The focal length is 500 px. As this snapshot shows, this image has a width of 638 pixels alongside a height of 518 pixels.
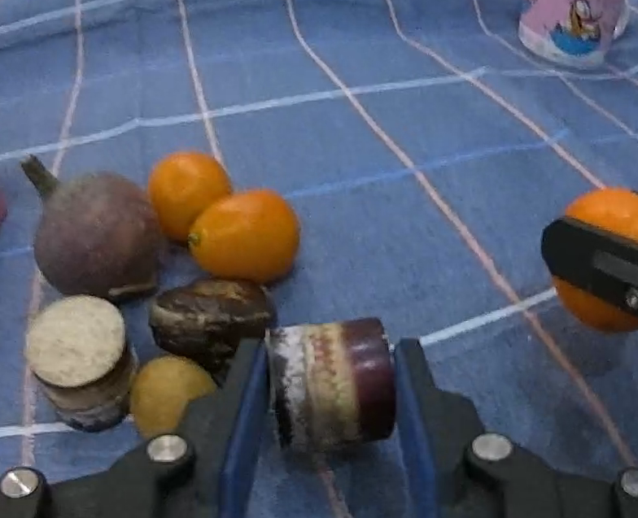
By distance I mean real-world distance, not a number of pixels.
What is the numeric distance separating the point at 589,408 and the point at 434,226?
10.0 centimetres

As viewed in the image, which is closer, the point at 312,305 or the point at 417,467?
the point at 417,467

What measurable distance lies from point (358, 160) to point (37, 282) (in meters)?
0.162

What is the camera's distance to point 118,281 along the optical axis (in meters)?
0.160

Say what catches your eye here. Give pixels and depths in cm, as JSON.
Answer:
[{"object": "dark brown fruit", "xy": [210, 313], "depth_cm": 13.9}, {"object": "small yellow fruit", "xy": [168, 390], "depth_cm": 12.7}, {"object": "pale-topped cut round", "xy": [76, 363], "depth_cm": 12.6}, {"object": "dark beet", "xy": [93, 232], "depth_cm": 15.1}]

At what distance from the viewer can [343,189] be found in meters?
0.228

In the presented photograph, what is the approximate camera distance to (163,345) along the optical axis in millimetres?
140

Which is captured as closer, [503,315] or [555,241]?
[555,241]

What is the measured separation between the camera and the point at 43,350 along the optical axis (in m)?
0.126

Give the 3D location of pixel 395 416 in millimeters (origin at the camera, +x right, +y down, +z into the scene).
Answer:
(18, 38, 115)

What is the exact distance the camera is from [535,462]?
0.073 m

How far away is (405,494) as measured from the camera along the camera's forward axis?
4.98 inches

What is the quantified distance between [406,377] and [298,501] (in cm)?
5.2

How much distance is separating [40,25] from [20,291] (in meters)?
0.285

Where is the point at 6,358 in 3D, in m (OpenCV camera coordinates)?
(-0.115, 0.038, 0.155)

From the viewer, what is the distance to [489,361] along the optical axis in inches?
6.26

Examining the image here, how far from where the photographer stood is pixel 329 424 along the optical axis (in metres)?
0.111

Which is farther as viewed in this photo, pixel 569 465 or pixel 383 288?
pixel 383 288
